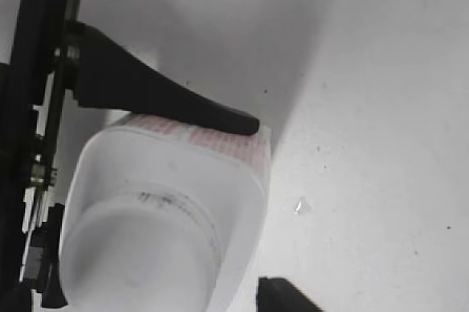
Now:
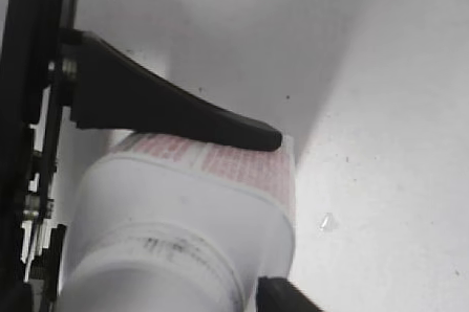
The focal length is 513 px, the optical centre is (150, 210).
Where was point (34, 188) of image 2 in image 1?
[39, 160]
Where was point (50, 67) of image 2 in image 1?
[56, 53]
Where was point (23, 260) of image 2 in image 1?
[24, 230]
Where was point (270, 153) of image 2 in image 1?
[248, 136]
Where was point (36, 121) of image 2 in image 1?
[40, 103]
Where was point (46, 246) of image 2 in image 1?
[45, 220]
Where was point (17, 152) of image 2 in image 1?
[25, 126]
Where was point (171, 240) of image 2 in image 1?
[161, 194]
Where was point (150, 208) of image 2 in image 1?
[143, 172]
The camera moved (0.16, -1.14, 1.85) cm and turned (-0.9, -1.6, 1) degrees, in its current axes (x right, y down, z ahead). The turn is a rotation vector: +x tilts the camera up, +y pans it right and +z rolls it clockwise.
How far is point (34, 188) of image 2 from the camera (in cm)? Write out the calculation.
Same point in image 1: (39, 160)
Lens distortion: small
Without the rotation = (39, 160) rotated by (0.9, 1.6, -1) degrees = (53, 154)
Disparity in y = 154 − 188 = -34 px
Pixels from centre = 154 − 210 = -56 px
Depth = (focal length × move down − pixels from centre × move ahead) ÷ disparity = (513 × (-1.14) − (-56) × 1.85) ÷ (-34) = (-584.82 − (-103.6)) ÷ (-34) = -481.22 ÷ (-34) = 14.2 cm
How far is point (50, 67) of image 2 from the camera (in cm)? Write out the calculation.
Same point in image 1: (56, 53)
Lens distortion: small
Without the rotation = (56, 53) rotated by (0.9, 1.6, -1) degrees = (68, 46)
Disparity in y = 46 − 67 = -21 px
Pixels from centre = 46 − 210 = -164 px
Depth = (focal length × move down − pixels from centre × move ahead) ÷ disparity = (513 × (-1.14) − (-164) × 1.85) ÷ (-21) = (-584.82 − (-303.4)) ÷ (-21) = -281.42 ÷ (-21) = 13.4 cm
